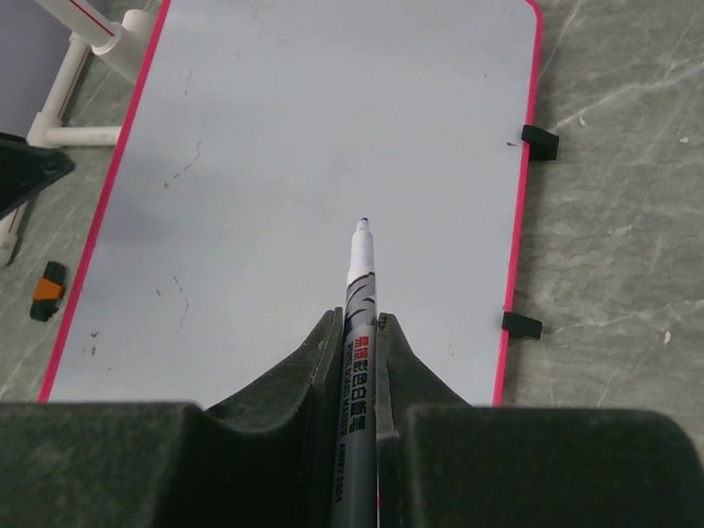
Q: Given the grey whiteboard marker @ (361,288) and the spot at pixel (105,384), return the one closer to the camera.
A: It's the grey whiteboard marker @ (361,288).
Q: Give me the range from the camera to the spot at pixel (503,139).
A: Somewhere near 37.3 centimeters.
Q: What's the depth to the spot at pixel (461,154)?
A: About 36.7 centimeters from the camera.
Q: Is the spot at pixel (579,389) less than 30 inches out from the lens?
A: Yes
